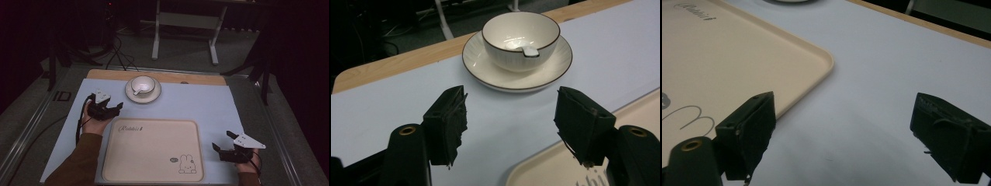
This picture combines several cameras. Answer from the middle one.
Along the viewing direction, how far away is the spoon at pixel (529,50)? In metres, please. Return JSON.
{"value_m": 0.200}
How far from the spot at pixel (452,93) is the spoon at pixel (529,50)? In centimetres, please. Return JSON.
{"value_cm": 13.6}
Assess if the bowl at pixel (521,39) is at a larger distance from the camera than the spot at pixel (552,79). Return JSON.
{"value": true}
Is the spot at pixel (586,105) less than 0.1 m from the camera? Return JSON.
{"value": true}
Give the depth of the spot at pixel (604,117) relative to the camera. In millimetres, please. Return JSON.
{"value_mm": 70}
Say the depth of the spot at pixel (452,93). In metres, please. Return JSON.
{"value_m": 0.090}
